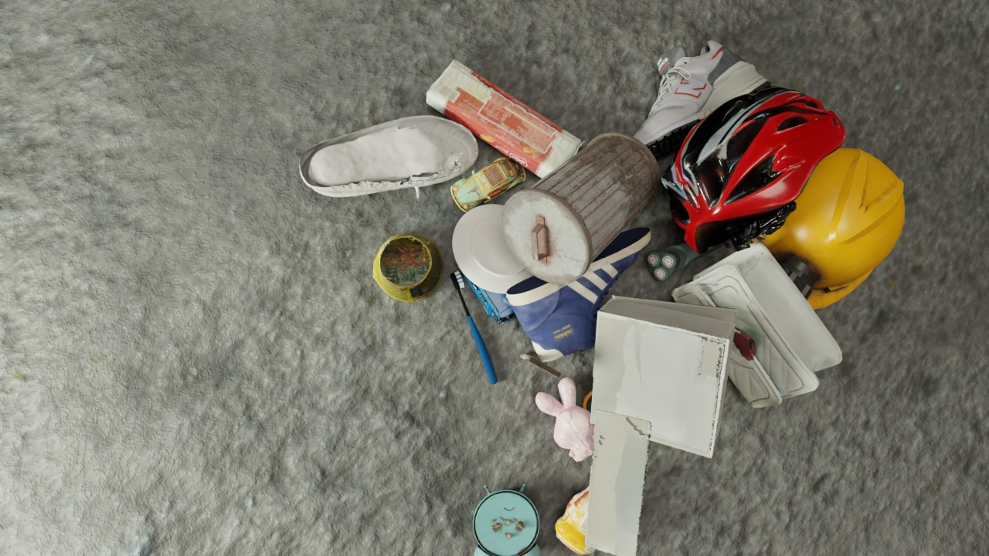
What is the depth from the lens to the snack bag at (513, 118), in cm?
101.2
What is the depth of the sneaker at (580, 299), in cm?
97.7
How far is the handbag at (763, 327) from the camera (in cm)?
95.5
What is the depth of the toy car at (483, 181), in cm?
100.4
